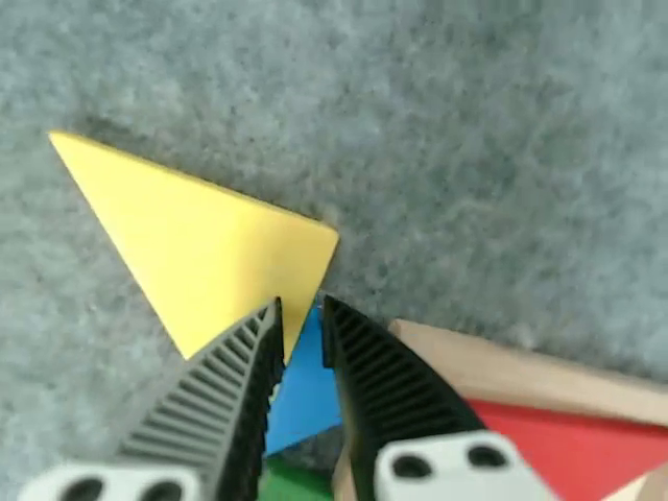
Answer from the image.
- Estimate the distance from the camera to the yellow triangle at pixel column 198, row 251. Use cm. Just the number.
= 11.6
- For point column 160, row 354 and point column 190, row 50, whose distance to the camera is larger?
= point column 160, row 354
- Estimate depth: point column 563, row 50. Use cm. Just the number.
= 11.0
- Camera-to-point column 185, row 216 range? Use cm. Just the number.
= 11.3
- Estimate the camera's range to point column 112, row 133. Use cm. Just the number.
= 10.8
